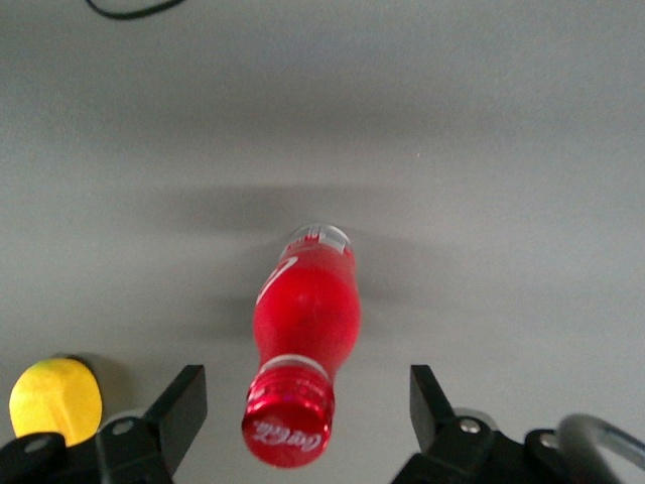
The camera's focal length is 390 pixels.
Please compare the spot at <551, 369> and the spot at <570, 443> and say which is nearer to the camera.
Answer:
spot at <570, 443>
Between the spot at <551, 369> and the spot at <614, 333>, what's the distance in meters? Round it. Number only.
Answer:
0.05
does the camera sit more than 0.2 meters from the spot at <403, 414>
True or false?
Answer:
true
What's the z-distance of the spot at <174, 63> from the camera in meters? Round it. Number only.
Answer:
0.26
